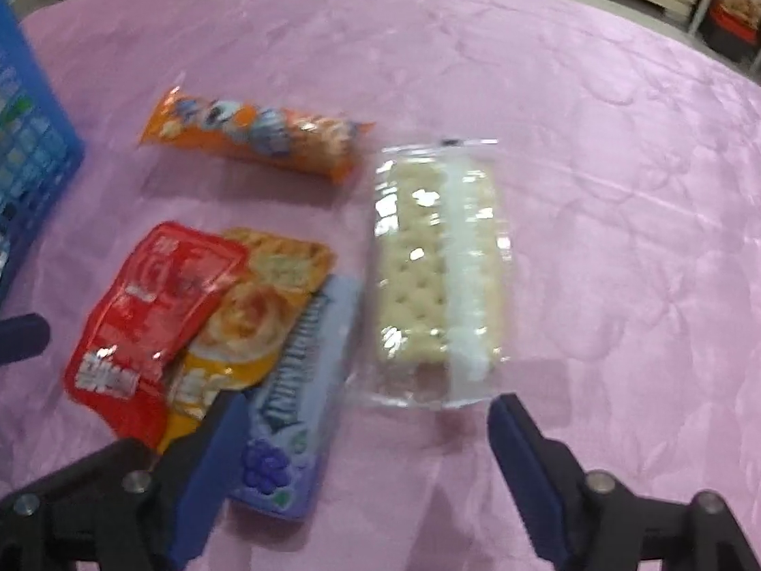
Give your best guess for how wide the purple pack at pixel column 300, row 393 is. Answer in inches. To fit around the purple pack at pixel column 300, row 393, the fingers should spread 1.0 in.
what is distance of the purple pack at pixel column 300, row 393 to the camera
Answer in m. The camera is separated from the purple pack at pixel column 300, row 393 by 0.127 m.
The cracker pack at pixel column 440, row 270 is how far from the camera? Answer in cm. The range from the camera to the cracker pack at pixel column 440, row 270 is 14.4 cm.
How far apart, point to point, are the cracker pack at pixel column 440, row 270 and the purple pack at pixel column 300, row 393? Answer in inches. The distance from the cracker pack at pixel column 440, row 270 to the purple pack at pixel column 300, row 393 is 2.5 in.
